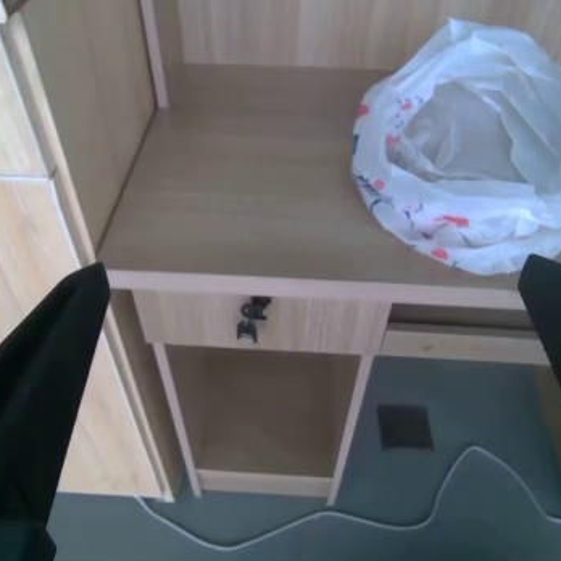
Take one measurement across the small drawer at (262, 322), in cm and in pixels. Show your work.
Actual size ≈ 28.5 cm
Edge pixels: (141, 317), (384, 329)
Size in the image = sqrt((384 - 141)^2 + (329 - 317)^2) = 243 px
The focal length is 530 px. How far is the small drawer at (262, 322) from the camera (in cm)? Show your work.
Depth = focal length * actual size / size in the image = 530 * 28.5 / 243 = 62.2 cm
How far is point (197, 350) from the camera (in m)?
0.909
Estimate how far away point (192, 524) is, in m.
1.038
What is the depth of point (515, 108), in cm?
66.9
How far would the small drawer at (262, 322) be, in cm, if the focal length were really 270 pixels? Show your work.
Depth = focal length * actual size / size in the image = 270 * 28.5 / 243 = 31.7 cm
